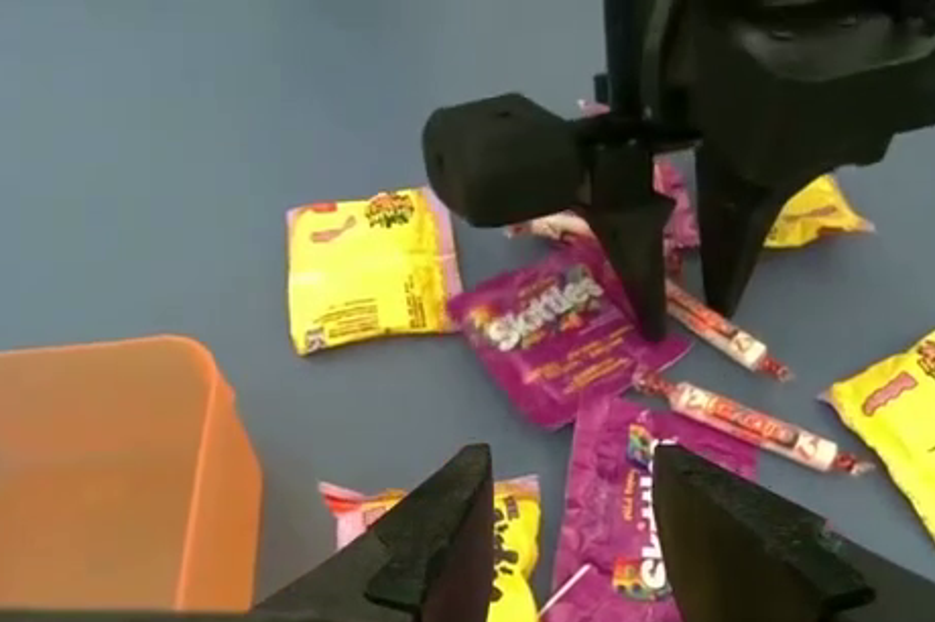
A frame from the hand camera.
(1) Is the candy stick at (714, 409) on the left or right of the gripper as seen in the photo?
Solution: Right.
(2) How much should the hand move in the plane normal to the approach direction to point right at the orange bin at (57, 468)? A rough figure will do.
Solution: 18 cm to the left and 6 cm down.
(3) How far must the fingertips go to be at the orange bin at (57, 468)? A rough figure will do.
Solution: 23 cm.
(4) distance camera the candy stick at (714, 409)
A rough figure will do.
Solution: 26 cm.
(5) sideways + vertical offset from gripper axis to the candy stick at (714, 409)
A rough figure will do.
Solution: 7 cm to the right and 5 cm down.
